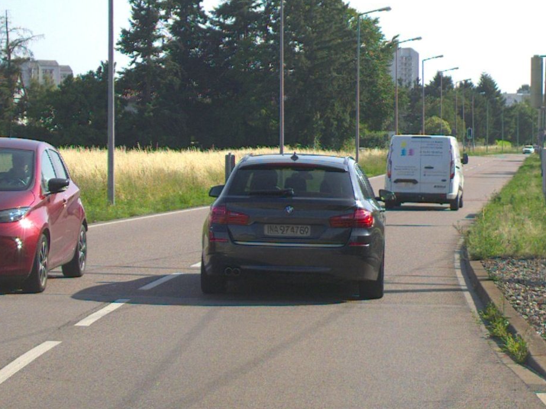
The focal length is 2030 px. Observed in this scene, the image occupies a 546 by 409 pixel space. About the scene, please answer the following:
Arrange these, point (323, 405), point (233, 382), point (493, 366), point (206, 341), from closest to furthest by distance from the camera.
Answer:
point (323, 405)
point (233, 382)
point (493, 366)
point (206, 341)

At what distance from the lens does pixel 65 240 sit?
21136 millimetres

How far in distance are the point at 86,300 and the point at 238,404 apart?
7.73m

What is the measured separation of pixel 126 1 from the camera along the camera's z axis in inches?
1783

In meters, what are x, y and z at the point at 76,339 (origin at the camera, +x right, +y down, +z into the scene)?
(-1.49, 1.02, 15.41)

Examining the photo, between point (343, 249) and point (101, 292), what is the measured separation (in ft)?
8.87

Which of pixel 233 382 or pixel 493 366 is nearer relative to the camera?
pixel 233 382

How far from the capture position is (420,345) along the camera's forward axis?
1590cm

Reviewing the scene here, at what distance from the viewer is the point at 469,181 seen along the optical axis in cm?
5244

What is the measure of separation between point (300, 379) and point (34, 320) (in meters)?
4.44

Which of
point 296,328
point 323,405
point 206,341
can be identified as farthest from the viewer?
point 296,328

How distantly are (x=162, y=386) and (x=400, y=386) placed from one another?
5.06 feet

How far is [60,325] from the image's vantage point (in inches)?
651

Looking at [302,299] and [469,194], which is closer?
[302,299]

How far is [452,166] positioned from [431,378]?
39.3 m

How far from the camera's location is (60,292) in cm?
2028

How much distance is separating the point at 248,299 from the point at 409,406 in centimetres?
865

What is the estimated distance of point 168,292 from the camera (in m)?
20.8

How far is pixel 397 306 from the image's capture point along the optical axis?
19963mm

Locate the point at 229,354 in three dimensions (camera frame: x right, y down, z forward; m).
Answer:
(-0.31, 1.07, 14.56)

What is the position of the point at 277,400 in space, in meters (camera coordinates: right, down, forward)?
(0.03, 1.15, 11.98)

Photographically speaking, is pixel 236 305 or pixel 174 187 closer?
pixel 236 305

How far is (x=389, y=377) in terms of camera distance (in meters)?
13.3
